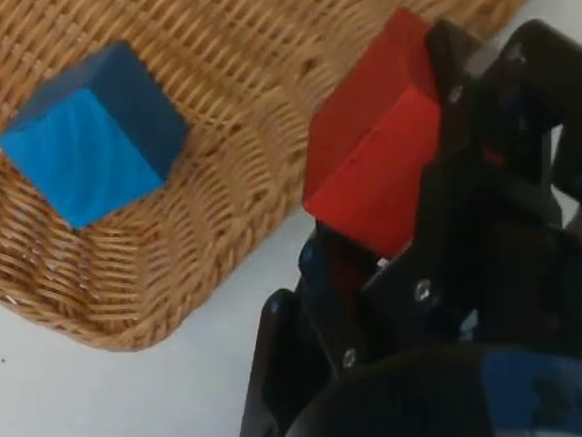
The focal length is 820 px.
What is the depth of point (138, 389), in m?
0.496
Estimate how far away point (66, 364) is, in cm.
49.3
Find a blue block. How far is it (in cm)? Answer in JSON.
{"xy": [97, 139], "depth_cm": 31.7}
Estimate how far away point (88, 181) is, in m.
0.328
